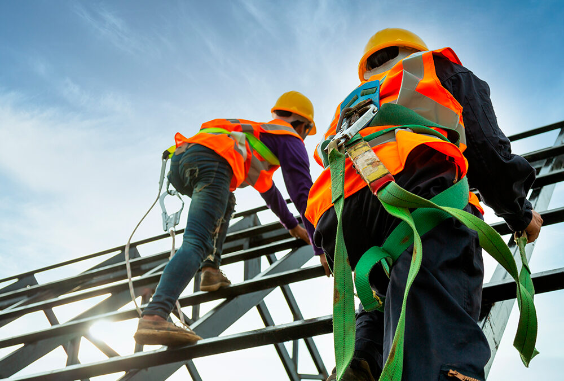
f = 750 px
**Question:** Jaw opening for the brown leather work boot at 163,333?
**Answer:** ~0.1 m.

**Question:** Of the yellow hard hat at 389,41 and the construction worker at 215,200, which sits deeper in the scene?
**Answer:** The construction worker.

**Question:** Say the depth of the brown leather work boot at 163,333.
**Answer:** ~3.0 m.

